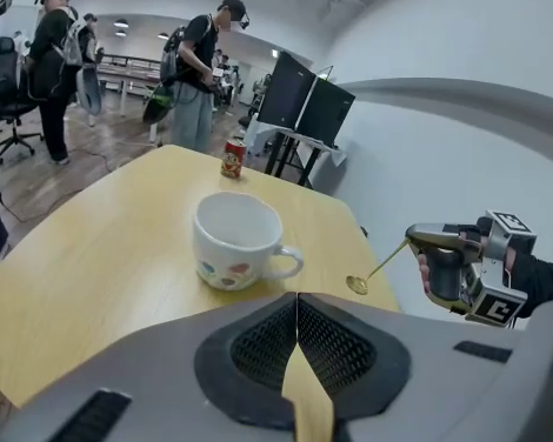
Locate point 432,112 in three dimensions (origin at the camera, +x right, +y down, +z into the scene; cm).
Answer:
(95.7, -66.7, 73.5)

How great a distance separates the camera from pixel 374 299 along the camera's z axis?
0.281 meters

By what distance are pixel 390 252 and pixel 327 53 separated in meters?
4.497

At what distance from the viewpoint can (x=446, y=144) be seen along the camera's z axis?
0.649 metres

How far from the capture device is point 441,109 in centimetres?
66.7

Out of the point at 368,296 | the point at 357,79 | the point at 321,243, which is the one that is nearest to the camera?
the point at 368,296

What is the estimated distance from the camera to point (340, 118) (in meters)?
1.280

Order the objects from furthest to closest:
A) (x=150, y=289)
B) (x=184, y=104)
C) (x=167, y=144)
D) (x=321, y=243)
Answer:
(x=167, y=144), (x=184, y=104), (x=321, y=243), (x=150, y=289)

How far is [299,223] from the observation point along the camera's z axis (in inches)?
15.44

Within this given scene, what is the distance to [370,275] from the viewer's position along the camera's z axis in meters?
0.323

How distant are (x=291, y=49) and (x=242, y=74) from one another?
1.510 meters

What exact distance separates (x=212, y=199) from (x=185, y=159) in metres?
0.315

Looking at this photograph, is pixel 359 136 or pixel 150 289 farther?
pixel 359 136

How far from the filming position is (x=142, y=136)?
6.327ft

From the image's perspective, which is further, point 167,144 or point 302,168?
point 302,168

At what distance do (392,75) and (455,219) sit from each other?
1.177 metres

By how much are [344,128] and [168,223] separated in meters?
2.162

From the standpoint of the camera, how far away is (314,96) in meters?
1.183

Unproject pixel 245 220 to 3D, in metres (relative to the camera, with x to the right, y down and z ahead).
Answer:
(-0.043, -0.001, 0.242)

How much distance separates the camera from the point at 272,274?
0.233 m

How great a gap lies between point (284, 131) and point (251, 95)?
13.687 feet

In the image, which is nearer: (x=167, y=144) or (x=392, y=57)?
(x=392, y=57)

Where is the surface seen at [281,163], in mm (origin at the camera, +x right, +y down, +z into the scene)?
(58, -706, 2121)
